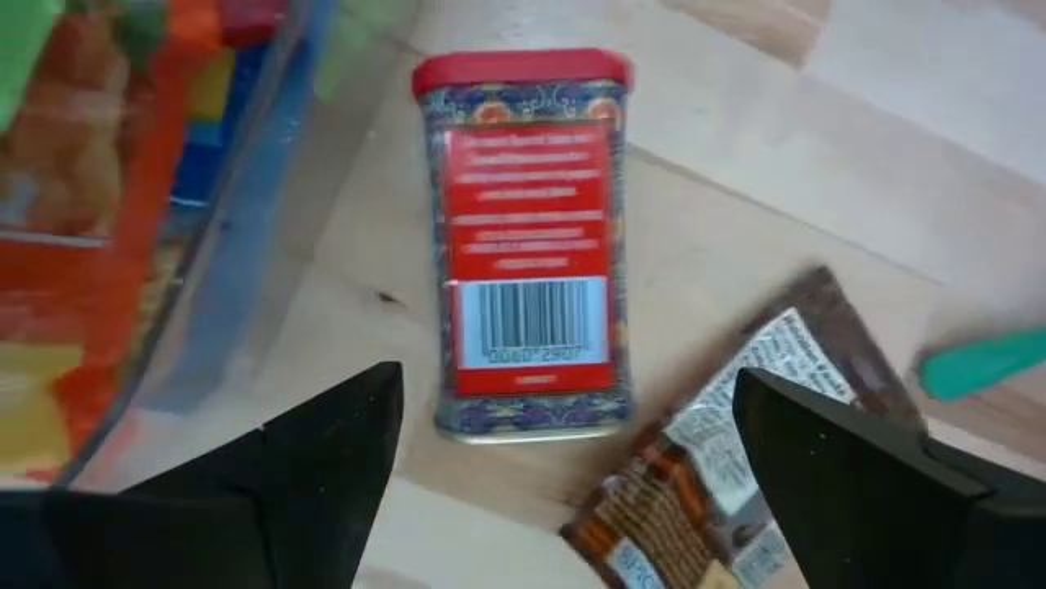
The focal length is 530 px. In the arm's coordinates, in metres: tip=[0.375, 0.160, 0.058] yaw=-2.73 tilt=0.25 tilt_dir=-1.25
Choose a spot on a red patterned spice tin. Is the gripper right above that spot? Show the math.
Red patterned spice tin: pixel (527, 246)
Spot straight below the gripper: (575, 387)
Gap right in the image ≈ -0.010 m
Gap up in the image ≈ 0.029 m
Image right, in the arm's axes = (cos(yaw), sin(yaw)) = (cos(-2.73), sin(-2.73)) = (-0.916, -0.400)
Image up, in the arm's axes = (-sin(yaw), cos(yaw)) = (0.400, -0.916)
Move = gap right × image right + gap up × image up = -0.010 × (-0.916, -0.400) + 0.029 × (0.400, -0.916) = (0.021, -0.023) m
New position = tip + move = (0.375, 0.160) + (0.021, -0.023) = (0.396, 0.137) m
Distance to move = √(0.021² + (-0.023)²) = 0.031 m
Lined up (within 0.02 m)? 0.031 ≥ 0.02, so no
